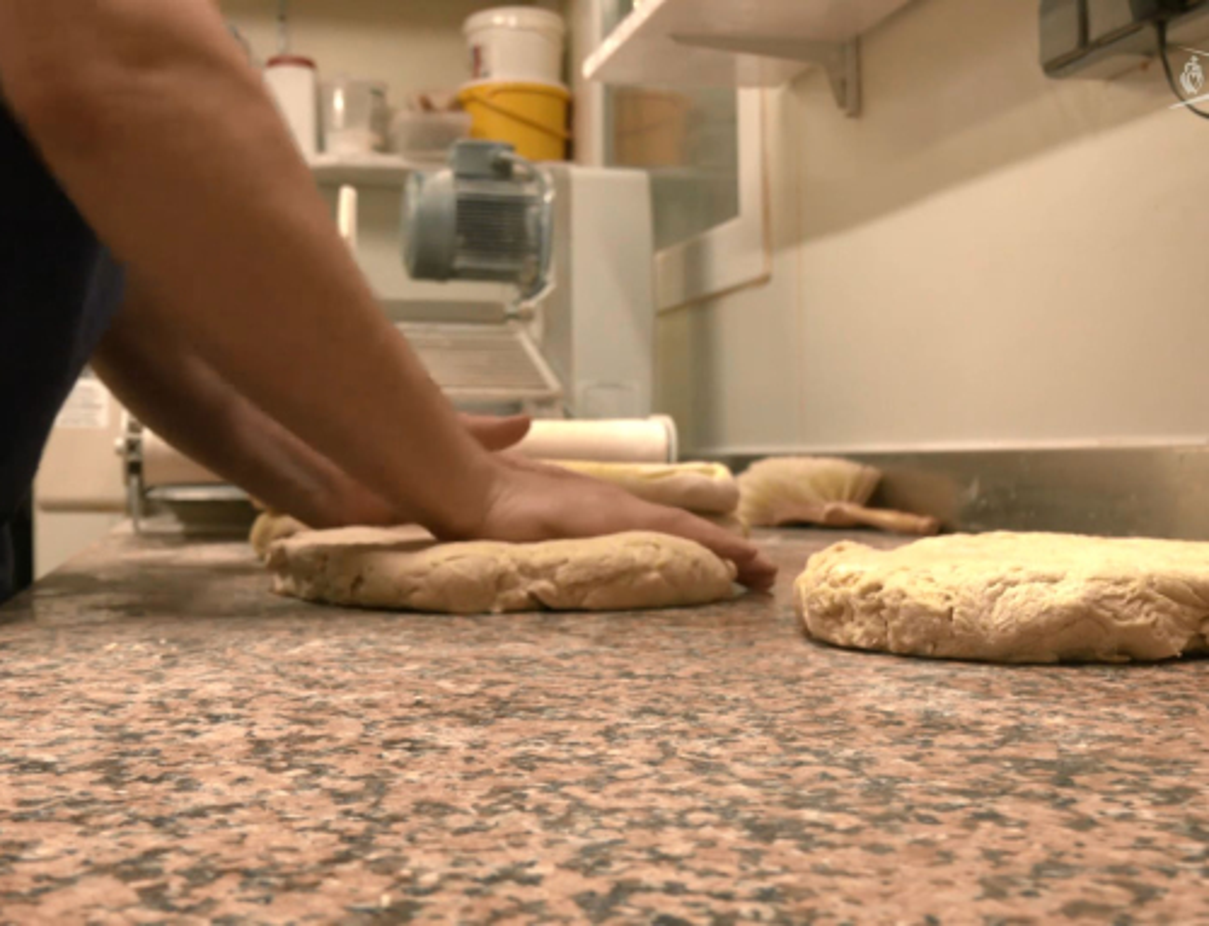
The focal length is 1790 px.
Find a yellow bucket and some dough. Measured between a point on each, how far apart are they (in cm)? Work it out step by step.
Yellow bucket: pixel (521, 117), depth ≈ 309.8 cm
Dough: pixel (496, 571), depth ≈ 125.0 cm
Gap across the image ≈ 68.0 cm
Depth gap = 309.8 - 125.0 = 184.8 cm
Straight-line distance = √(gap across the image² + depth gap²) = √(68.0² + 184.8²) = 196.9 cm
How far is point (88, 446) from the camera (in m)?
2.35
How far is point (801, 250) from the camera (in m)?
2.20
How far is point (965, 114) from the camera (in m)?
1.77
